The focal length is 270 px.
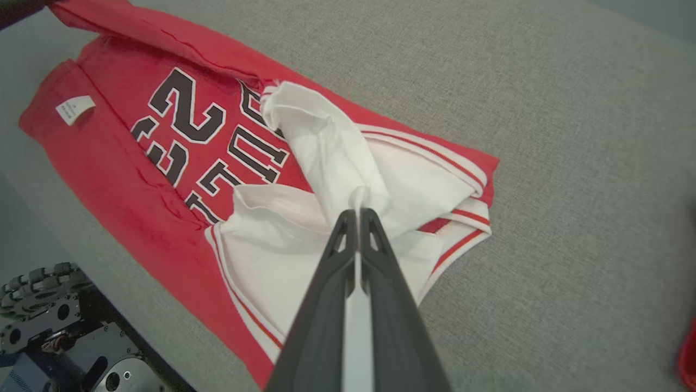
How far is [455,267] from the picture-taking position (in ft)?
0.577

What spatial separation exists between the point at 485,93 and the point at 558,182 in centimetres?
8.5

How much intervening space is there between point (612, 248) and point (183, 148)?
32.4 centimetres

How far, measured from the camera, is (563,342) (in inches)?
6.22

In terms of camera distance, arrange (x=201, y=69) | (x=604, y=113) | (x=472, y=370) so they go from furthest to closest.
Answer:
(x=201, y=69)
(x=604, y=113)
(x=472, y=370)

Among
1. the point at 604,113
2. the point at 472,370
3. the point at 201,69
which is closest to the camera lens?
the point at 472,370

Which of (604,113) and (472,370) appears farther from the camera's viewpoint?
(604,113)

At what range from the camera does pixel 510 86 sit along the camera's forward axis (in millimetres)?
211

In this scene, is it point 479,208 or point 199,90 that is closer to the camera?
point 479,208

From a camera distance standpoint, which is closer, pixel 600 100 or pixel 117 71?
pixel 600 100

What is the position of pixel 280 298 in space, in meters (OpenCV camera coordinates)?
(-0.042, 0.067, 0.172)

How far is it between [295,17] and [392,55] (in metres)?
0.107

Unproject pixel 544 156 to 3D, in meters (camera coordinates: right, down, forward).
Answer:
(0.144, -0.027, 0.191)

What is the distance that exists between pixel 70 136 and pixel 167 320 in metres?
0.201

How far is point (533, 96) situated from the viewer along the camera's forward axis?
0.207m

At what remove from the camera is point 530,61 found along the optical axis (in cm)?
21.9

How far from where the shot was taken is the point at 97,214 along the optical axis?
222 millimetres

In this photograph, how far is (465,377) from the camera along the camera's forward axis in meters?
0.160

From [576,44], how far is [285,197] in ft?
0.918

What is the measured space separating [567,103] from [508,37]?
0.255ft

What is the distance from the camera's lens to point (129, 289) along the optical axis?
216mm

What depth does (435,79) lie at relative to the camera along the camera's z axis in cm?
21.8

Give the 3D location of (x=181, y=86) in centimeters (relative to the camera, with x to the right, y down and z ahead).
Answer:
(-14.9, -9.8, 24.0)
